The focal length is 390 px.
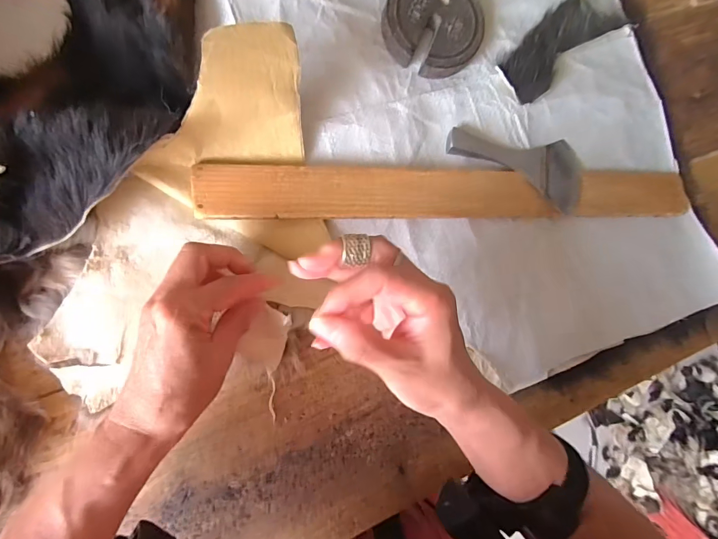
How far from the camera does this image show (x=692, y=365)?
144.3cm

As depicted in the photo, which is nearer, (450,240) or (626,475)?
(450,240)

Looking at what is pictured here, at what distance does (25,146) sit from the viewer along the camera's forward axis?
25.1cm

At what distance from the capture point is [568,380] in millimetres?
405

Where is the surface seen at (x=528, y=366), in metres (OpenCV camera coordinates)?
(0.162, 0.092, 0.385)

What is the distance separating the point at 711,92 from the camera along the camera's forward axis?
45.8cm

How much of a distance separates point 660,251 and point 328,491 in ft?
1.363

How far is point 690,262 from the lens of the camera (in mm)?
429

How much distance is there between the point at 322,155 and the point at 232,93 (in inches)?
3.75

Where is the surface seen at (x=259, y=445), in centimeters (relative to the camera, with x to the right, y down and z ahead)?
(-8.6, 15.0, 33.6)

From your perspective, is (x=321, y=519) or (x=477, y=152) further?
(x=477, y=152)

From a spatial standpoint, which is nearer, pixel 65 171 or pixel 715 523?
pixel 65 171

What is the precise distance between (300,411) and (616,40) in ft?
1.645

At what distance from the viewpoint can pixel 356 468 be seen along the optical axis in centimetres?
35.5

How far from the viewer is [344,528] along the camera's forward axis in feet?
1.144

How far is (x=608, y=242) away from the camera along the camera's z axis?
0.412 m

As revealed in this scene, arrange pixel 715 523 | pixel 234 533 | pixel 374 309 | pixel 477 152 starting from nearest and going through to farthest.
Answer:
pixel 374 309
pixel 234 533
pixel 477 152
pixel 715 523

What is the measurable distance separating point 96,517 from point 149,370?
0.081 m

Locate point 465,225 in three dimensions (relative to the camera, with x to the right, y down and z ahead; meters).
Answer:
(0.100, -0.042, 0.377)

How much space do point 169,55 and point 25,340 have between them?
0.246 m

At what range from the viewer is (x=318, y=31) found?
354 millimetres

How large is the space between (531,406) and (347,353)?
0.833ft

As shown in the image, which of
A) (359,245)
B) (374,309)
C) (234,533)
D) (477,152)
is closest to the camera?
(359,245)
